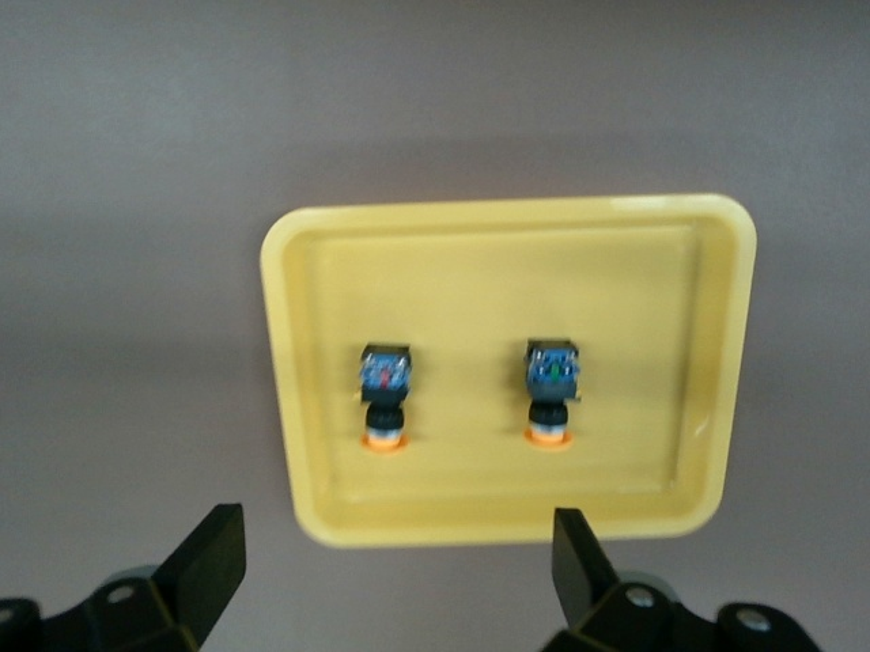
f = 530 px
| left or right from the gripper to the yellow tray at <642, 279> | right |
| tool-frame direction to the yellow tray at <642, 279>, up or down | up |
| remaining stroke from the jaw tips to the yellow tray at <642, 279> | 0.23 m |
